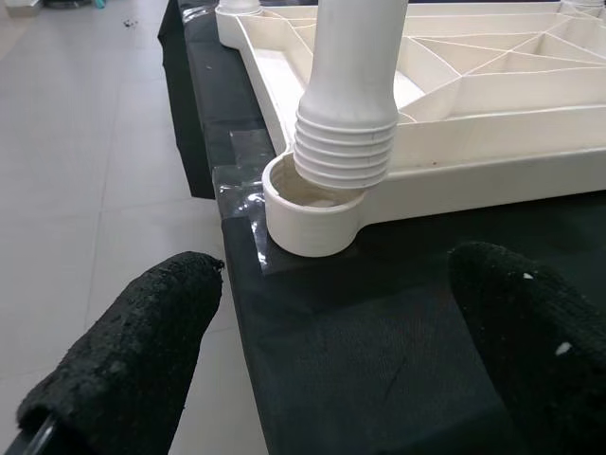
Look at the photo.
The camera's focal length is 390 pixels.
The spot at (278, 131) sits 9 inches from the camera.
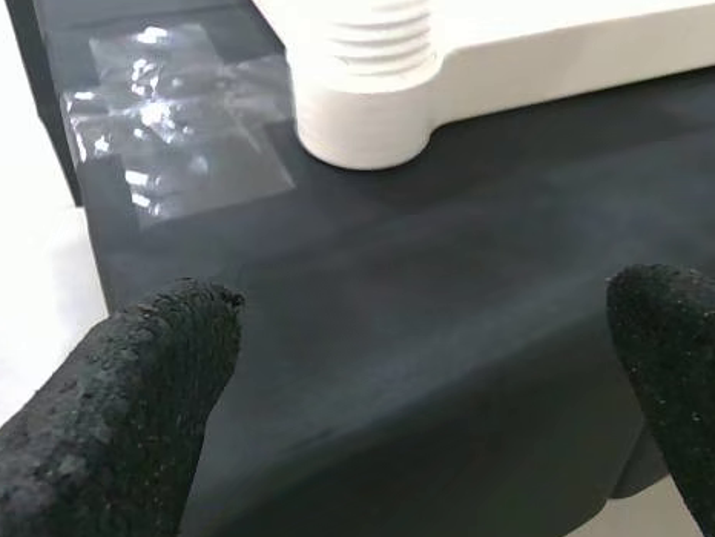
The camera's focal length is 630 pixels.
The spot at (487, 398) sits 6 inches from the camera.
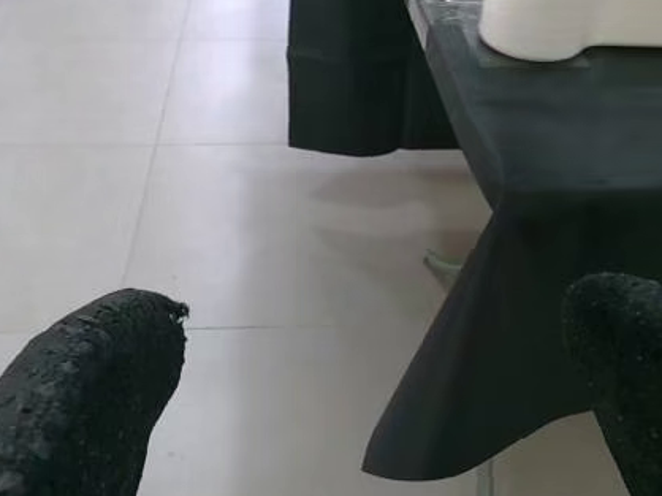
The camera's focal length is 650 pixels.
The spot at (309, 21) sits 41 inches from the camera.
